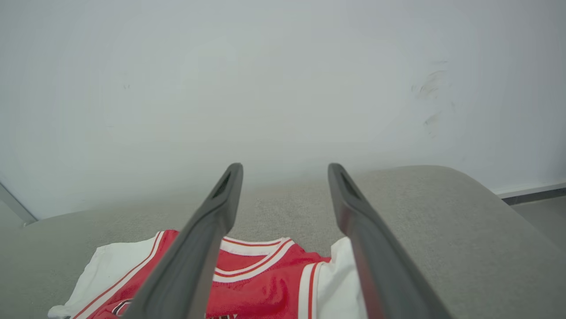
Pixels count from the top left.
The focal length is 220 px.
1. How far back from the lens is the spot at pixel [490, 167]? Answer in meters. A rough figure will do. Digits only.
0.63
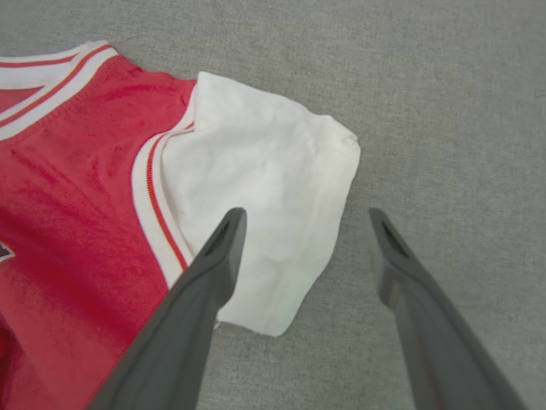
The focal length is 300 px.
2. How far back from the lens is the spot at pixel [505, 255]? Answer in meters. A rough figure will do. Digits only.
0.17
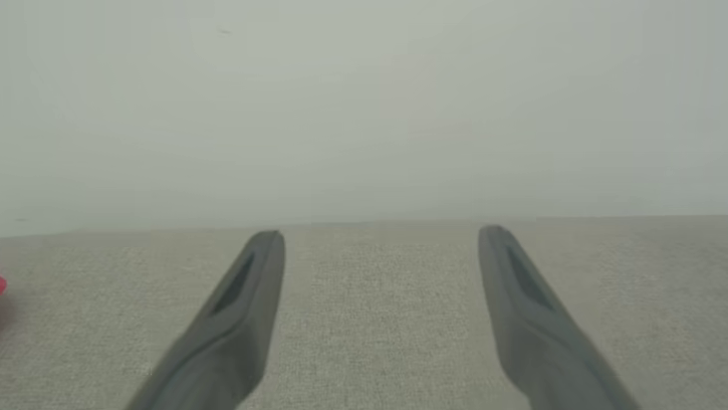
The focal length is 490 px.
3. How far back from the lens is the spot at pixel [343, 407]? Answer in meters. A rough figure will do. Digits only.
0.26
